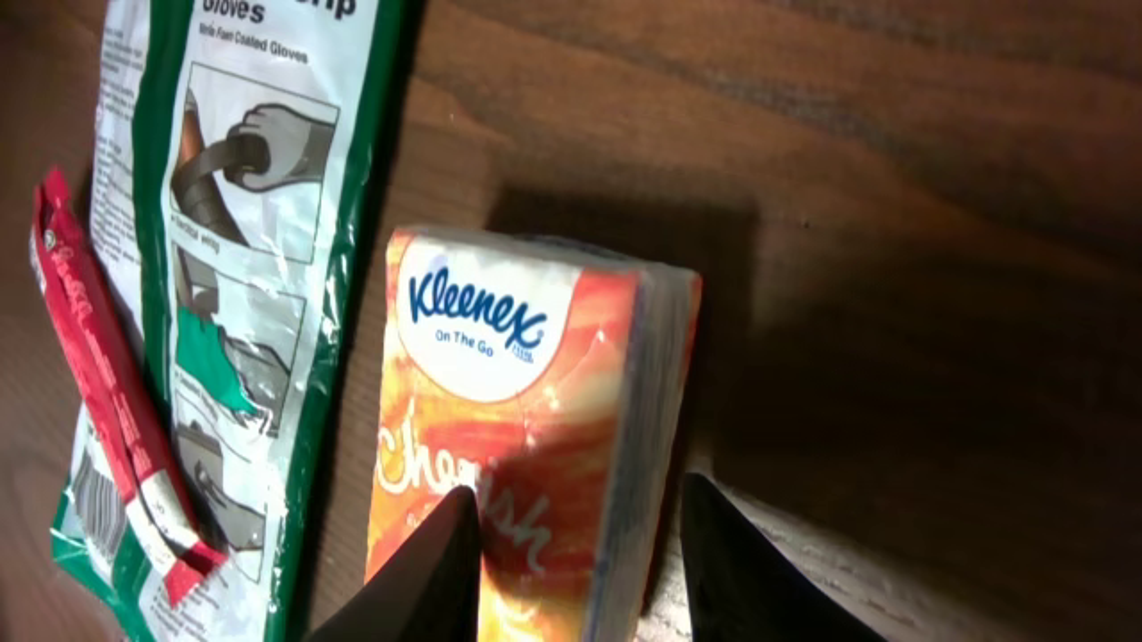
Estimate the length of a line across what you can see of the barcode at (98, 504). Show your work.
Real size ~ 3.7 cm
Edge pixels: (82, 458), (115, 550)
Size in pixels = sqrt((115 - 82)**2 + (550 - 458)**2) = 98 px
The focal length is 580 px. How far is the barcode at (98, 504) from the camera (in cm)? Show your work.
Depth = focal length * real size / size in pixels = 580 * 3.7 / 98 = 21.9 cm
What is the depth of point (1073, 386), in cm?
7.7
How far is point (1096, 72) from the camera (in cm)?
7.3
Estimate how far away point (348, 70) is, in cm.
12.7
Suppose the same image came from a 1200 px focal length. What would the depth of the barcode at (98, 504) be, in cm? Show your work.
Depth = focal length * real size / size in pixels = 1200 * 3.7 / 98 = 45.3 cm
